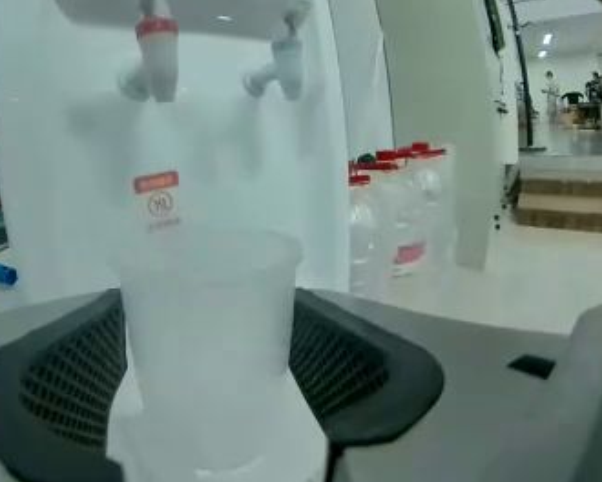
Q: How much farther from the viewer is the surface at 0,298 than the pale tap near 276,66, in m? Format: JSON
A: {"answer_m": 0.106}
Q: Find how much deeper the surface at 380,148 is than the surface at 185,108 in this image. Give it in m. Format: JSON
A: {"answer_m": 1.082}
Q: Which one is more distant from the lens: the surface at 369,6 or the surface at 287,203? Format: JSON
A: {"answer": "surface at 369,6"}
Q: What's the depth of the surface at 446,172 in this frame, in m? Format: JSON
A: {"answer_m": 1.003}
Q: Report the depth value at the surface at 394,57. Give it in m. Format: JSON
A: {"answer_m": 1.046}
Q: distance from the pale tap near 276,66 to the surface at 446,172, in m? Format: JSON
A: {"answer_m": 0.987}
